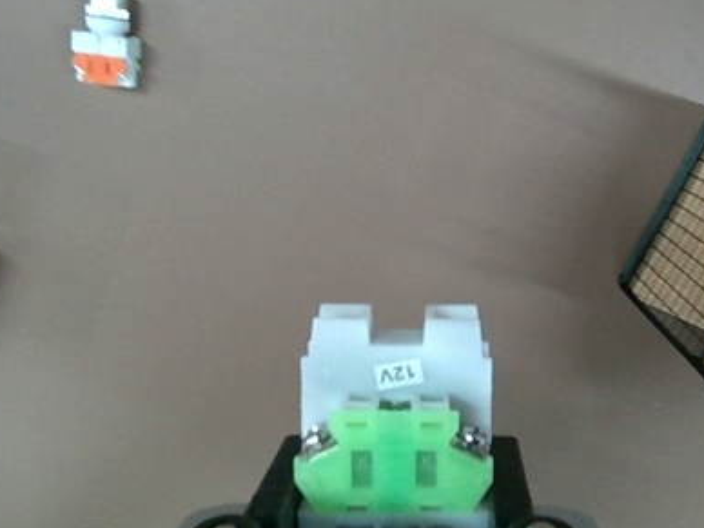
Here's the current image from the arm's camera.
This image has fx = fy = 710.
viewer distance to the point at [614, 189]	20.8 in
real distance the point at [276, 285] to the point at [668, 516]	16.0 in
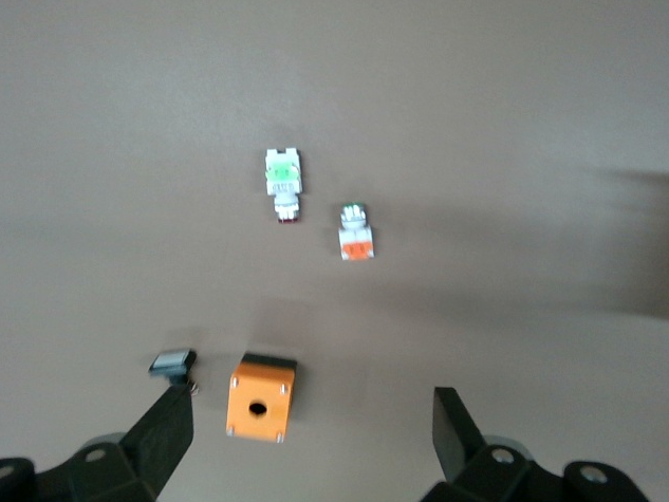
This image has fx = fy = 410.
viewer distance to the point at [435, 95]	18.2 in
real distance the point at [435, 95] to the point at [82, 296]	19.8 in
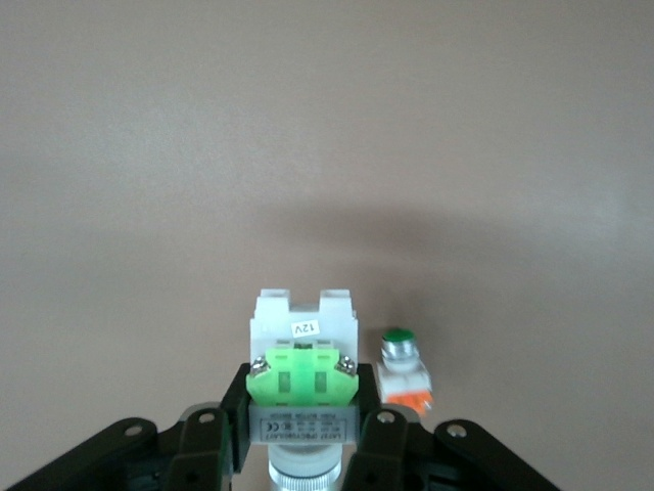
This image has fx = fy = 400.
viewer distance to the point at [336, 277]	12.8 in
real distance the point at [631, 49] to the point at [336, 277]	11.4 in
